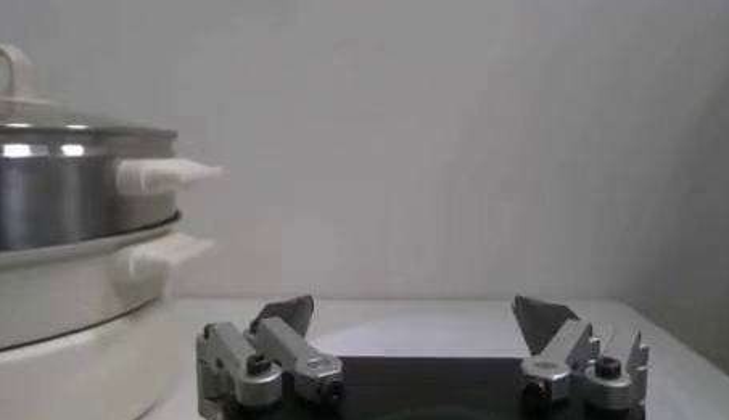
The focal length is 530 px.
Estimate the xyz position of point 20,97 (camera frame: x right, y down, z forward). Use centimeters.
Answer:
(-25.7, -8.4, 40.0)

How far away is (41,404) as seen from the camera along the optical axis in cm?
33.5

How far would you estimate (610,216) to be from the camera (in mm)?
708

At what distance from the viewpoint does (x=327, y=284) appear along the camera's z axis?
2.420ft

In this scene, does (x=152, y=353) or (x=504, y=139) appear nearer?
(x=152, y=353)

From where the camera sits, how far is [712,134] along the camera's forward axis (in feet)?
2.25

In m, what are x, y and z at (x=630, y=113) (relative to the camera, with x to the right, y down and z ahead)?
(0.358, -0.130, 0.685)

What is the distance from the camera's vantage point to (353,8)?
2.223 feet

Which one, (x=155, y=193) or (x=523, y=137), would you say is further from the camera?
(x=523, y=137)

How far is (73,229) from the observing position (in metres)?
0.34

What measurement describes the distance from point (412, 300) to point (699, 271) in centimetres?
40.3

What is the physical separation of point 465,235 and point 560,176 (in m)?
0.15

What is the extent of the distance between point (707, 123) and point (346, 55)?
0.50m

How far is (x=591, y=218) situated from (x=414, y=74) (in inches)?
12.25

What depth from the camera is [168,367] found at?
44.7 cm

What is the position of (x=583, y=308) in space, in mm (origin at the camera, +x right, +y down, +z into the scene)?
(288, 129, 686)

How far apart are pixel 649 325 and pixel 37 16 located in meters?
0.86

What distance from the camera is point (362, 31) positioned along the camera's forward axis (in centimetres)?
68.1

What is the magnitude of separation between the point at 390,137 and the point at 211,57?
10.17 inches

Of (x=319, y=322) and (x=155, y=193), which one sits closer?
(x=155, y=193)

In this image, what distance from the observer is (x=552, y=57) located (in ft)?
2.22
